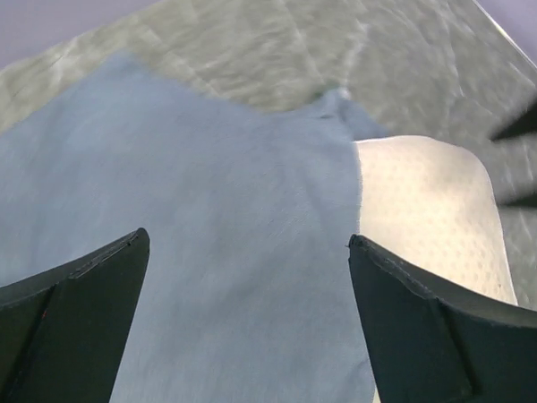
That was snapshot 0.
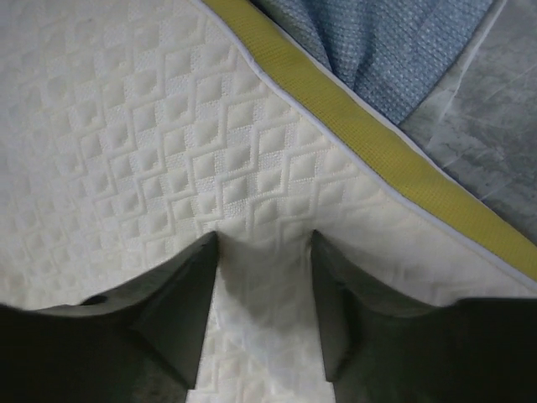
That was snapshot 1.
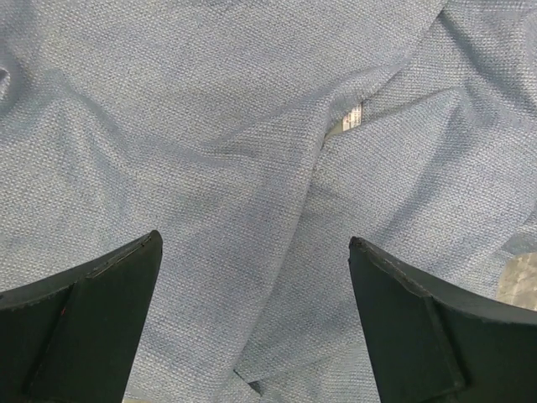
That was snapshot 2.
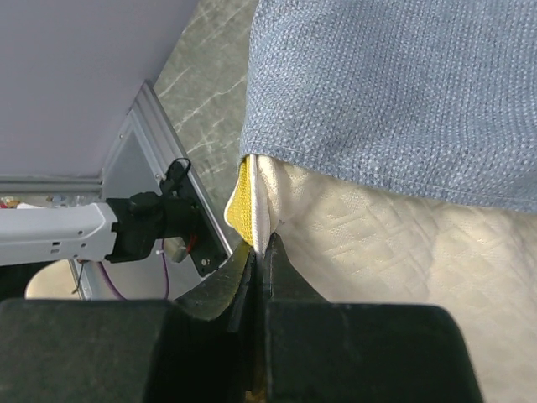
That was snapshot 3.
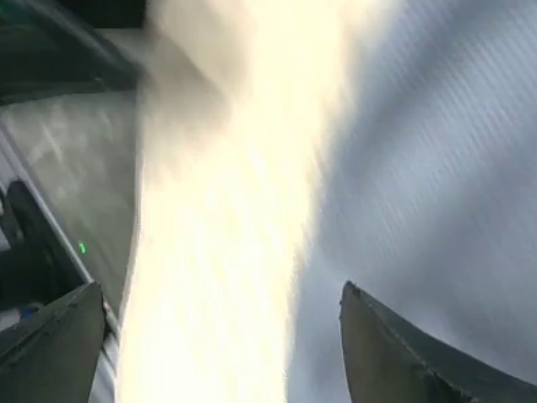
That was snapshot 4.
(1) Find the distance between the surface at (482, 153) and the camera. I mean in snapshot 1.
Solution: 15.3 cm
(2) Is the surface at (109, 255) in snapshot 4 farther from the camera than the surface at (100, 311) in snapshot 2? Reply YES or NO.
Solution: YES
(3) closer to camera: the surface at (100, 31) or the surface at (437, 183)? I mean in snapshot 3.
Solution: the surface at (437, 183)
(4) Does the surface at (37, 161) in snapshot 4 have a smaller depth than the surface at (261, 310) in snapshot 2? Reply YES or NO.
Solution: NO
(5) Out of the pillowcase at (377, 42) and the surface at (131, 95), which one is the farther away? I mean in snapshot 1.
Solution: the pillowcase at (377, 42)
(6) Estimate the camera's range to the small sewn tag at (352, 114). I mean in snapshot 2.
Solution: 29.8 cm
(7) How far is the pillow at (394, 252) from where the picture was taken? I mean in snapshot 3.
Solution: 17.7 cm
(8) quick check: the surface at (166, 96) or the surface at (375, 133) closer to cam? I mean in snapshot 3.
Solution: the surface at (375, 133)
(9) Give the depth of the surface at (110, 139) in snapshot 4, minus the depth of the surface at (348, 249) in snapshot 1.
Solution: 30.4 cm
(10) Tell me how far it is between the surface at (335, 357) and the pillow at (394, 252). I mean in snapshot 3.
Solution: 15.9 cm
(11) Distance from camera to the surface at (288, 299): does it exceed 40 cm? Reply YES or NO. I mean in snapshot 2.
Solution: NO
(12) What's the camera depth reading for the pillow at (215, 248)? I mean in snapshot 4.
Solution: 25.2 cm
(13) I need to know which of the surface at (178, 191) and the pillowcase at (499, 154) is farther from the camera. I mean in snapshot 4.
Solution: the surface at (178, 191)
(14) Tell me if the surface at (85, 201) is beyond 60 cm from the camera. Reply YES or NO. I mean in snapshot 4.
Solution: NO
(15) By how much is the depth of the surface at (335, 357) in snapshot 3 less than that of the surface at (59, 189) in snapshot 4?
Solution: 46.9 cm
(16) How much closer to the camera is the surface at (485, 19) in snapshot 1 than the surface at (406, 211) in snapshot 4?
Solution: 5.0 cm
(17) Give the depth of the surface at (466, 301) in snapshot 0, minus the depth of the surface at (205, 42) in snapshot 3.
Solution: -45.7 cm
